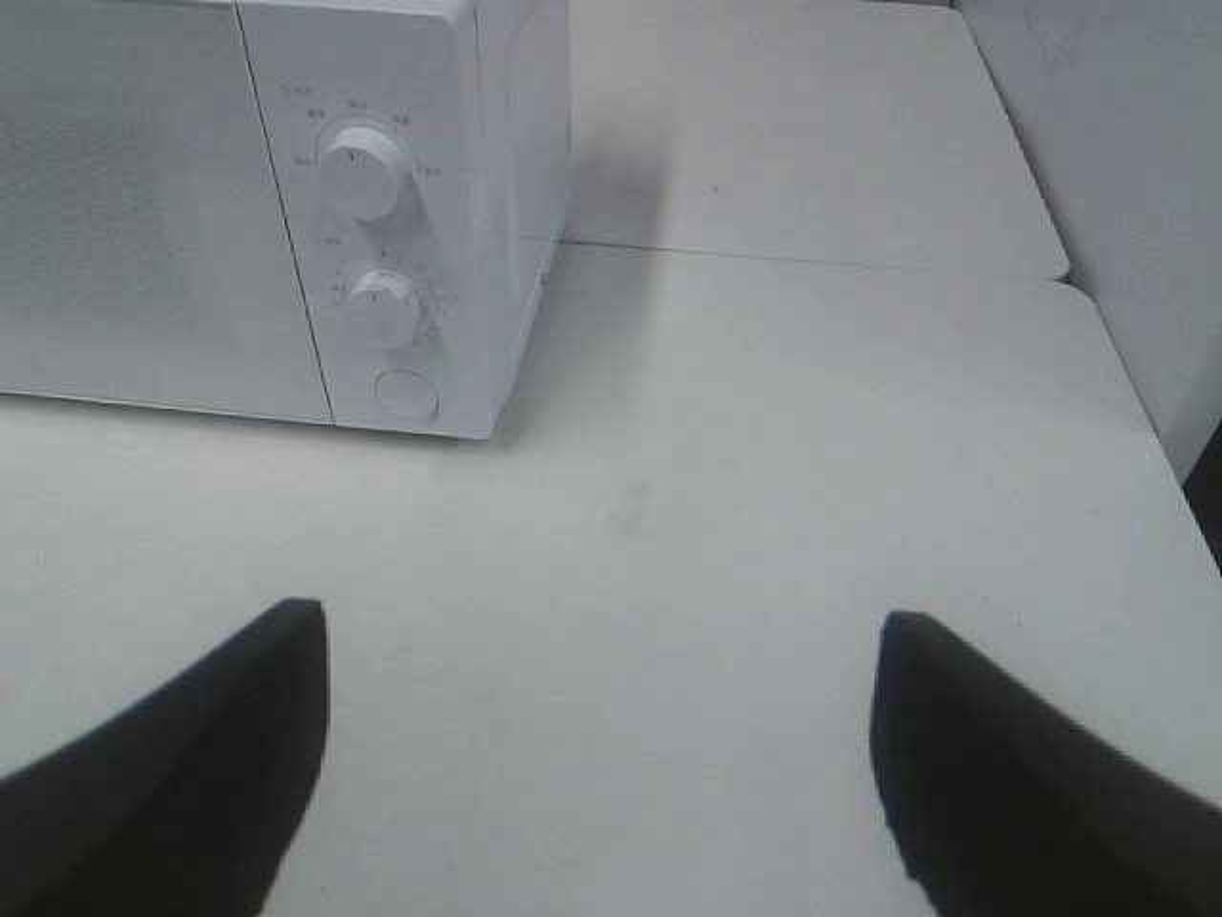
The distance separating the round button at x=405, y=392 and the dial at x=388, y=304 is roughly seven centimetres.
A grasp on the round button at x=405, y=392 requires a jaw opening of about three centimetres.
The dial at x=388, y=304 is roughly four centimetres across.
